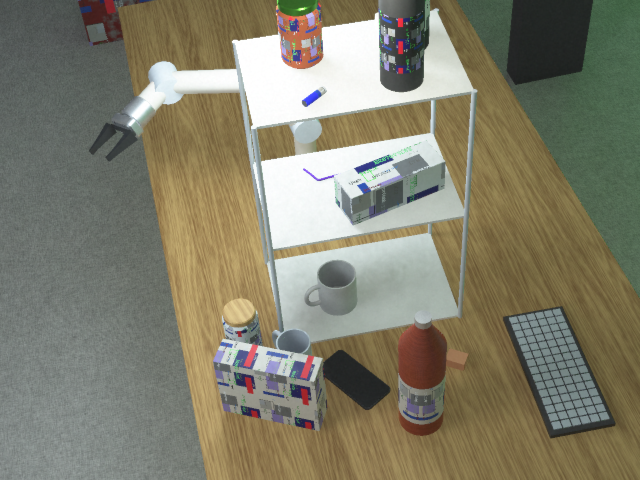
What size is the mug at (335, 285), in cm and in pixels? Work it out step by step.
Physical size ~ 11.4 cm
Endpoints: (325, 311), (345, 262)
Size in the image = sqrt((345 - 325)**2 + (311 - 262)**2) = 53 px
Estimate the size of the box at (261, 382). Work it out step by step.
Physical size ~ 21.5 cm
Endpoints: (215, 373), (325, 395)
Size in the image = sqrt((325 - 215)**2 + (395 - 373)**2) = 112 px
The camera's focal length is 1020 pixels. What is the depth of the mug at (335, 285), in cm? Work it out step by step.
Distance = focal length * physical size / size in the image = 1020 * 11.4 / 53 = 219.4 cm
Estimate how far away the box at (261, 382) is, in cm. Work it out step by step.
Distance = focal length * physical size / size in the image = 1020 * 21.5 / 112 = 195.8 cm
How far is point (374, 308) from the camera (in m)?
2.198
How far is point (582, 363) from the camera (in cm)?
205.3
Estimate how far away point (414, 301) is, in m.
2.205
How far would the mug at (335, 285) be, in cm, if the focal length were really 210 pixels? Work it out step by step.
Distance = focal length * physical size / size in the image = 210 * 11.4 / 53 = 45.2 cm
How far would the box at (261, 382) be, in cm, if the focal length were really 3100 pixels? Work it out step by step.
Distance = focal length * physical size / size in the image = 3100 * 21.5 / 112 = 595.1 cm
